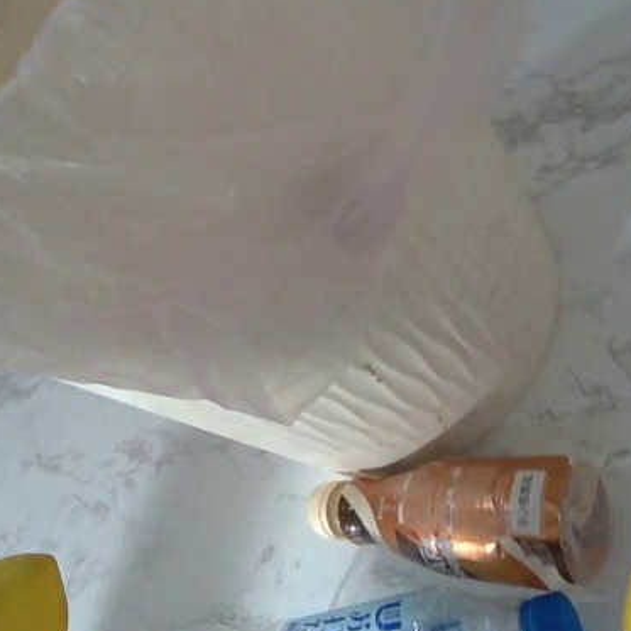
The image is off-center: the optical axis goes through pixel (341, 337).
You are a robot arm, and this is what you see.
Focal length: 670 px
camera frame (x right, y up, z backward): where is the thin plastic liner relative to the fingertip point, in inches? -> (-2.1, 3.1, -2.3)
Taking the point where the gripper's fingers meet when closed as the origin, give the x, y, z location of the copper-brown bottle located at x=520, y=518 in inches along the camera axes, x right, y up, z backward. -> (3.0, -1.6, -7.5)
